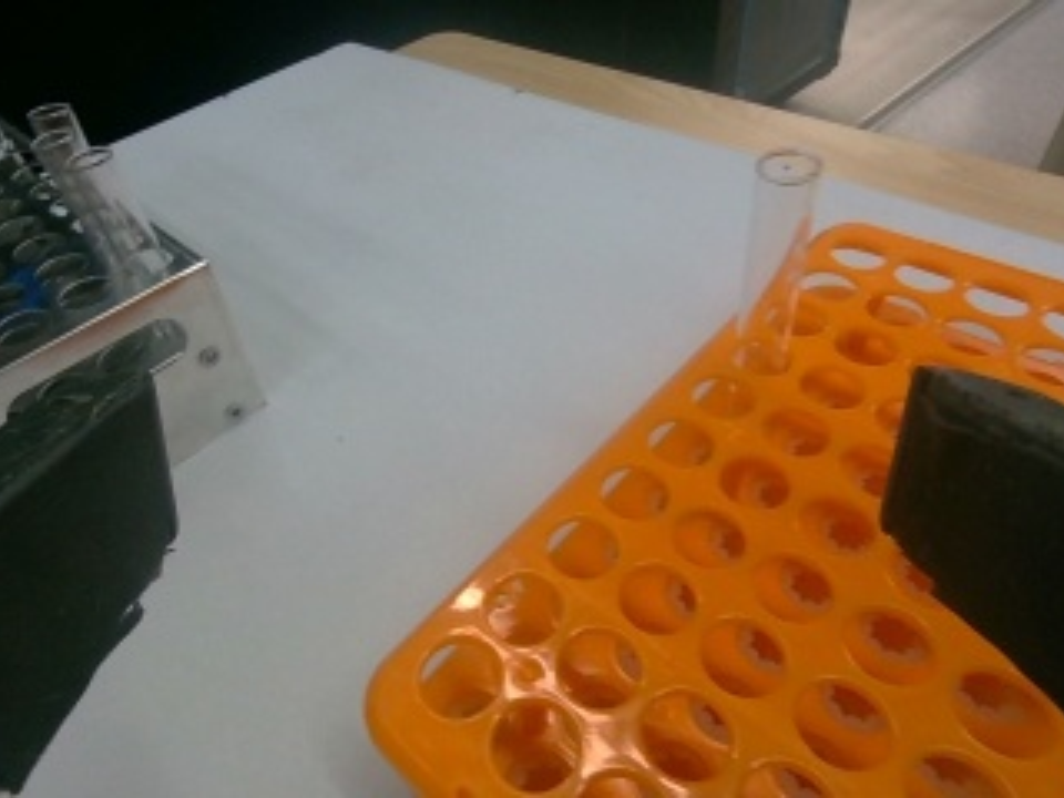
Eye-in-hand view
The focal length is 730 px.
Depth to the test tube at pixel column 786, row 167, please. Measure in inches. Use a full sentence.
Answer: The estimated depth of the test tube at pixel column 786, row 167 from the camera is 7.0 inches.
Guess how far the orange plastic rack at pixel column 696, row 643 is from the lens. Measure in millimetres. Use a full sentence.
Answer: From the viewpoint of this photo, the orange plastic rack at pixel column 696, row 643 is 163 millimetres away.
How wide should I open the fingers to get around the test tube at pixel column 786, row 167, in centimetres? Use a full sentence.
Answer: The real width of the test tube at pixel column 786, row 167 is roughly 1.5 centimetres.
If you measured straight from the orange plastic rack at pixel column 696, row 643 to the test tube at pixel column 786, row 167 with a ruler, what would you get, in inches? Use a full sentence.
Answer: The vector from the orange plastic rack at pixel column 696, row 643 to the test tube at pixel column 786, row 167 has a length of 4.6 inches.
